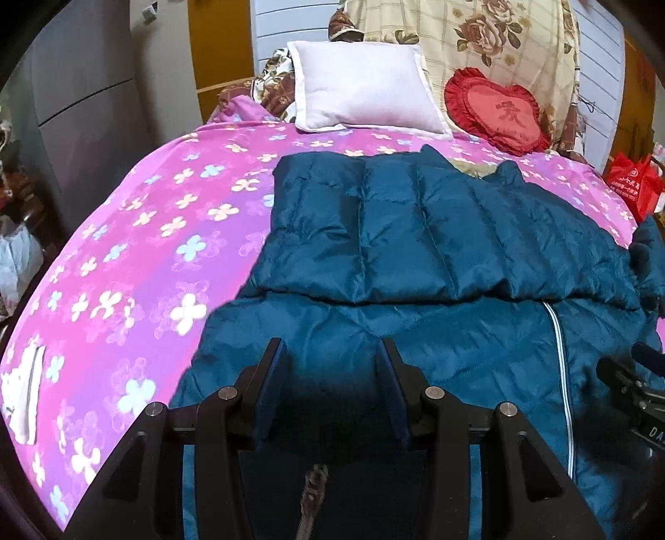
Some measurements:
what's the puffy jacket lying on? The jacket is lying on a bed with a pink flowered cover.
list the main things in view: blue puffer jacket, bed, white pillow, red heart-shaped cushion, curtain, red bag, black gripper fingers
Depth reading at the bed @ 125,258? Answer in m. Use a full sentence. The distance between the camera and the bed @ 125,258 comes out to 0.250 m.
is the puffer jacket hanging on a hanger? No, it's laid out on the bed.
Estimate how far from the lens the white pillow @ 362,92 is. Answer in m. Use a full sentence. The z-distance from the camera to the white pillow @ 362,92 is 0.512 m.
